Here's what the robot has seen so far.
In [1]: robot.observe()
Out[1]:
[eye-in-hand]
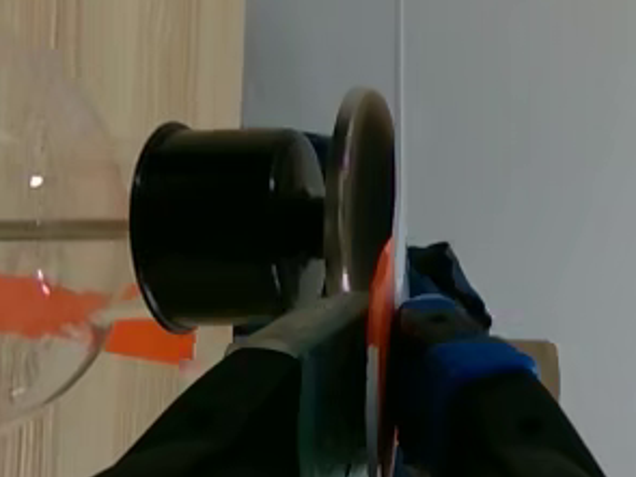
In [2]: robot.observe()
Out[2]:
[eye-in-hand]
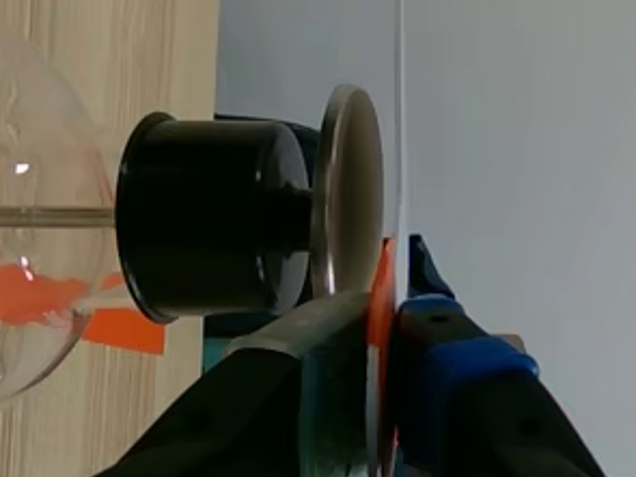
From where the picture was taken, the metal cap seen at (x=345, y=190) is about 15 cm away.
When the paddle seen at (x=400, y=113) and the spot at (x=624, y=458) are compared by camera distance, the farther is the spot at (x=624, y=458).
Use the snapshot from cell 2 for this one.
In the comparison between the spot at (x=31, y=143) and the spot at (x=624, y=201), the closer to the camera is the spot at (x=31, y=143).
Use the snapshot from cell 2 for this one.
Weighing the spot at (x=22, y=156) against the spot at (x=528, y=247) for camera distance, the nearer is the spot at (x=22, y=156).
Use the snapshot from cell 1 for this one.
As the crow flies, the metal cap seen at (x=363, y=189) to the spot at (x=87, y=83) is 26 cm.
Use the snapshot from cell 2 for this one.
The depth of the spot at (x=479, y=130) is 96 cm.
